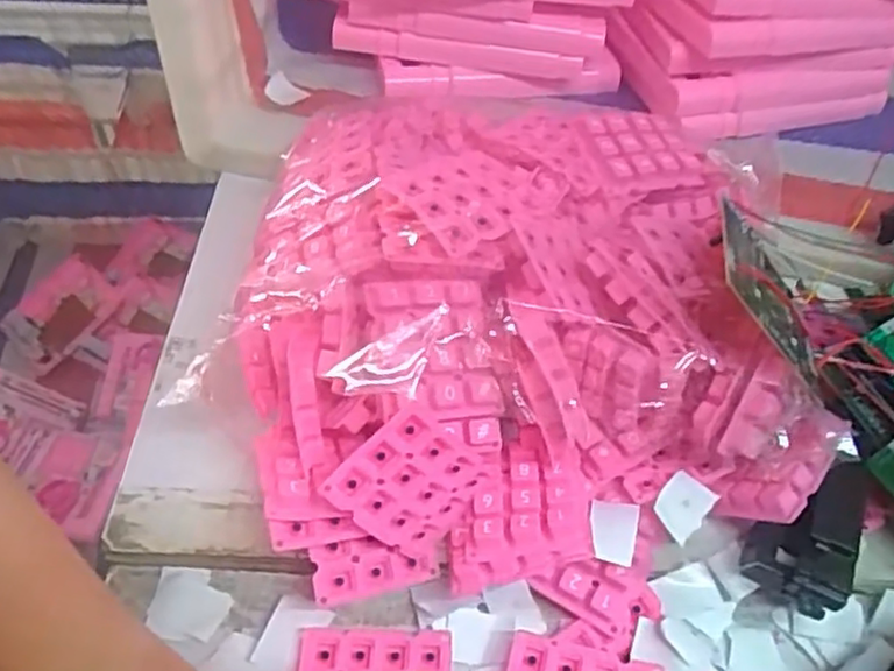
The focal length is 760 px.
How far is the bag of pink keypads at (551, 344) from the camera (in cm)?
35.4
